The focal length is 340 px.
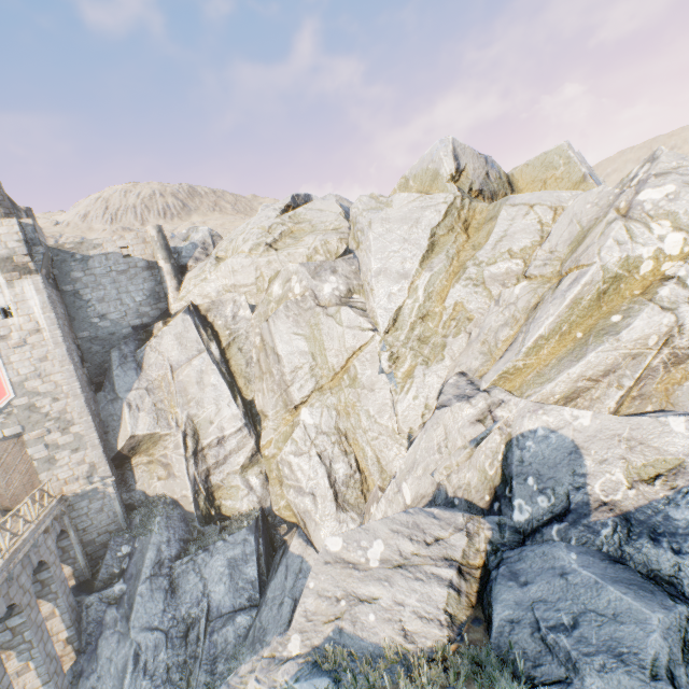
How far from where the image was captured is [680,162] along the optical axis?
888cm

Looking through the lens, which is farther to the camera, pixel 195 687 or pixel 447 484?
pixel 195 687

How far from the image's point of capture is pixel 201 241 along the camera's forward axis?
25906 millimetres

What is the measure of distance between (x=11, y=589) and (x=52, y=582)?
362 centimetres

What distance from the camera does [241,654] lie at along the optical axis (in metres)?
14.0

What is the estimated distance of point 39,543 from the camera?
594 inches

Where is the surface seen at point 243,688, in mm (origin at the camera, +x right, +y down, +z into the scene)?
(-1706, 5831, 5840)

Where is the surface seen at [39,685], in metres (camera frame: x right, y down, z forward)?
(-11.59, 12.94, 13.08)

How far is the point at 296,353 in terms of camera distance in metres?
17.7

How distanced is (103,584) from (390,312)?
20.2 meters

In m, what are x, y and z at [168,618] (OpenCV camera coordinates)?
(-8.06, 12.54, 15.77)

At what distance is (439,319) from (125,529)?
20.9 meters

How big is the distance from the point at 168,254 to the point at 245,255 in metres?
5.93

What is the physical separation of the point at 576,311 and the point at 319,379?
36.4 ft

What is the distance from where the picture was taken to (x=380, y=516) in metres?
11.3

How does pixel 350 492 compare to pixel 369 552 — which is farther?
pixel 350 492

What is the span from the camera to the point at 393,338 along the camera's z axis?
14922 mm

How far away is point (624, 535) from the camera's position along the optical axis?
18.0ft

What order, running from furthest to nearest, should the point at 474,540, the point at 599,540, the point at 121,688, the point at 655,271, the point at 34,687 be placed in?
the point at 121,688
the point at 34,687
the point at 655,271
the point at 474,540
the point at 599,540

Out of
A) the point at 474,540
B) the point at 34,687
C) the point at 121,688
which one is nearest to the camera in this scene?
the point at 474,540

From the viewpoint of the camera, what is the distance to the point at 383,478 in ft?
46.1

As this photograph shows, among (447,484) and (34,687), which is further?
(34,687)

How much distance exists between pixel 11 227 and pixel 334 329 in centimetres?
1760
